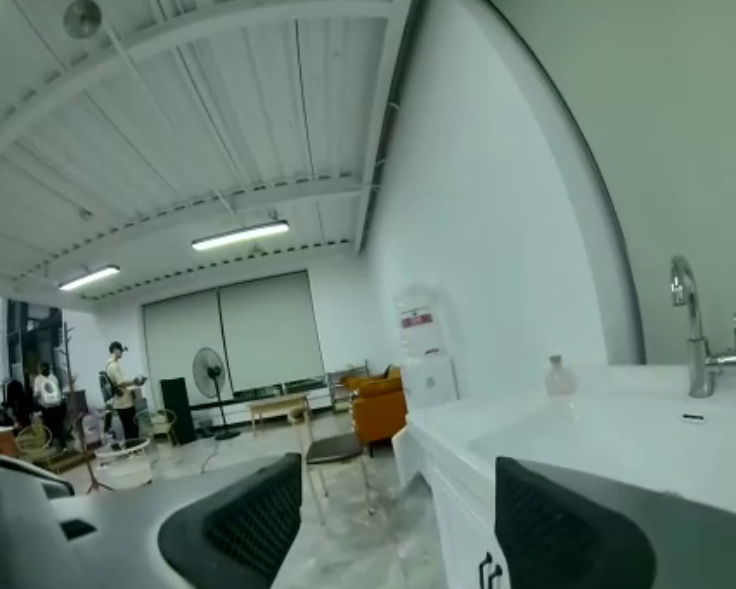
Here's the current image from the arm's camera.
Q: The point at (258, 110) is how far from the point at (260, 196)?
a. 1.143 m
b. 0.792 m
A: a
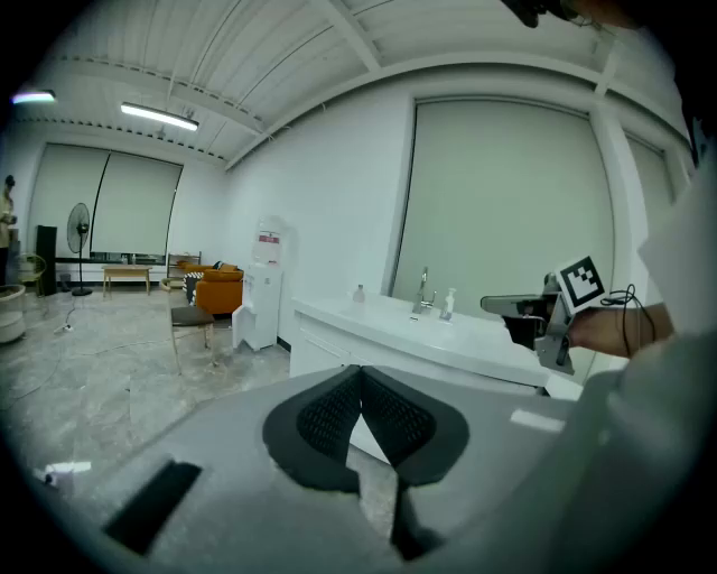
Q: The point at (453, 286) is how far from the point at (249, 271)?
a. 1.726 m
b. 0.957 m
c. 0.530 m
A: a
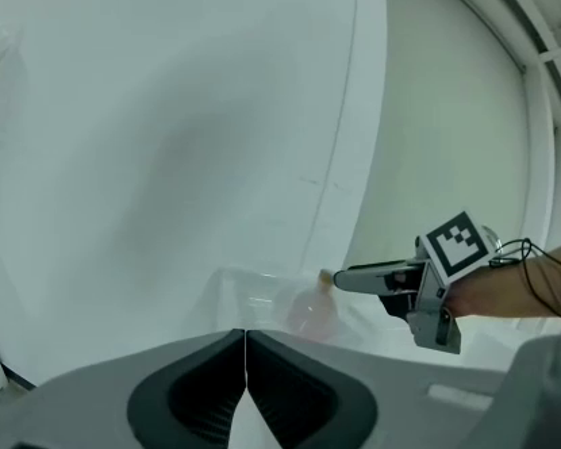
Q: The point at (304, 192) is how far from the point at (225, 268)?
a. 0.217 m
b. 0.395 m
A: a
